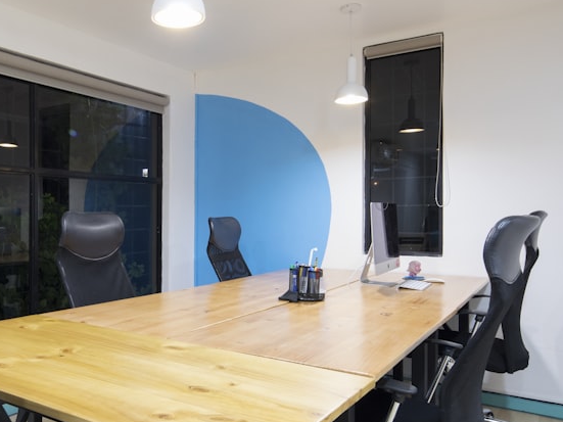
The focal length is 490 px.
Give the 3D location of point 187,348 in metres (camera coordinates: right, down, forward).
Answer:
(-0.31, 0.45, 1.57)

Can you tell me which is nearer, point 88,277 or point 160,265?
point 88,277

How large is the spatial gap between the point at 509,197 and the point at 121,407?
3.27m

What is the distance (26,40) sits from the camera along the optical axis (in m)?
3.14

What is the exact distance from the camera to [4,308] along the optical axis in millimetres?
3198

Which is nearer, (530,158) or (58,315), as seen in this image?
(58,315)

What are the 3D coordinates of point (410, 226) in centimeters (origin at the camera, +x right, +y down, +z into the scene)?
(97, 12, 407)

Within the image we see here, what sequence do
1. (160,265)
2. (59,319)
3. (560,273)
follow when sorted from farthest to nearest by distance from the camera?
(160,265) → (560,273) → (59,319)

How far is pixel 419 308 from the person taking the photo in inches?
96.6

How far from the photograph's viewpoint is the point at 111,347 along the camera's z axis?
1542 millimetres

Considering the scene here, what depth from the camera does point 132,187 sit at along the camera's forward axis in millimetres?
4322

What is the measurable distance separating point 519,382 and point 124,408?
3.24m

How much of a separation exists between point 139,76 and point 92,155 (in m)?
0.82

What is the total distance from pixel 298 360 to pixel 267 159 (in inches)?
125

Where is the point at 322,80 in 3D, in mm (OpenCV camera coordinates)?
(314, -1102, 4283)

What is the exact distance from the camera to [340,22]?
3.69m

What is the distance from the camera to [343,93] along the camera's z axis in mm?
3530

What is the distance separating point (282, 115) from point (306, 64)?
0.47m

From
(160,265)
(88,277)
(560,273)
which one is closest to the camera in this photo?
(88,277)

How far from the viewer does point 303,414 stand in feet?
3.53

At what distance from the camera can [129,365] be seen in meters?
1.37

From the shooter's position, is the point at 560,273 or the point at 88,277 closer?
the point at 88,277

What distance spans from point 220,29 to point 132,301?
225 centimetres
